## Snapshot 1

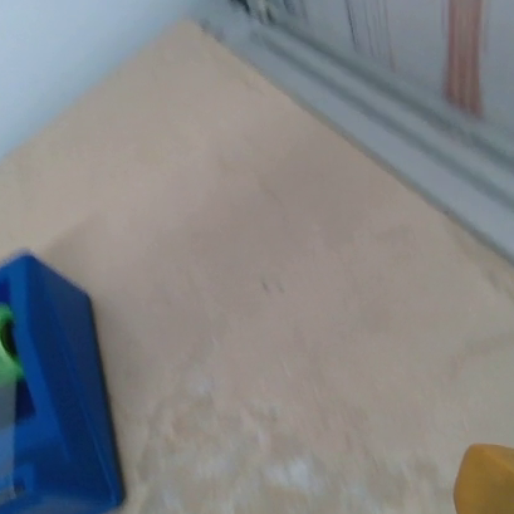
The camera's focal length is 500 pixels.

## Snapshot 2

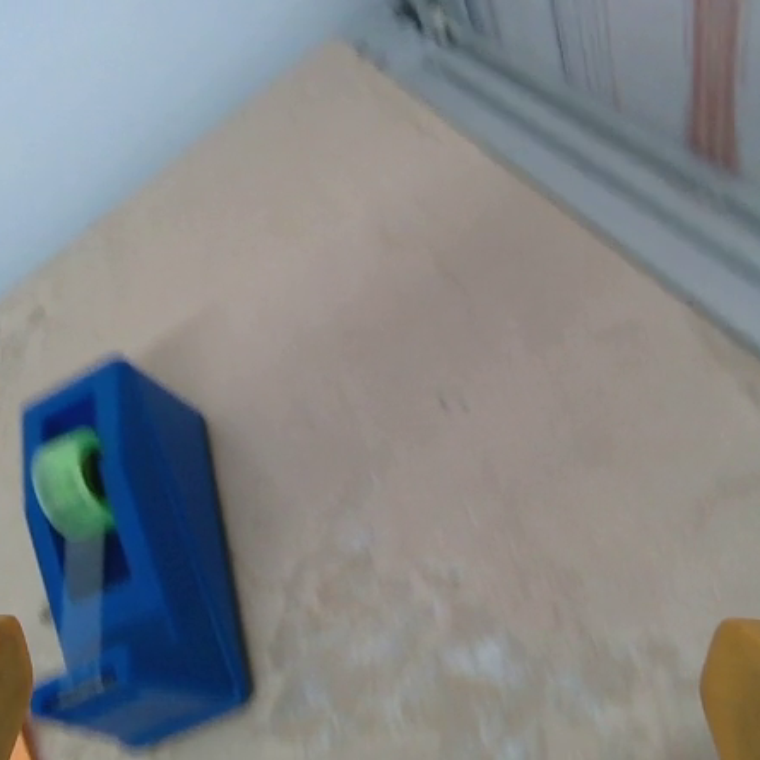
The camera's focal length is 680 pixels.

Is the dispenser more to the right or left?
left
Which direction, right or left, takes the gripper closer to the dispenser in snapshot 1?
left
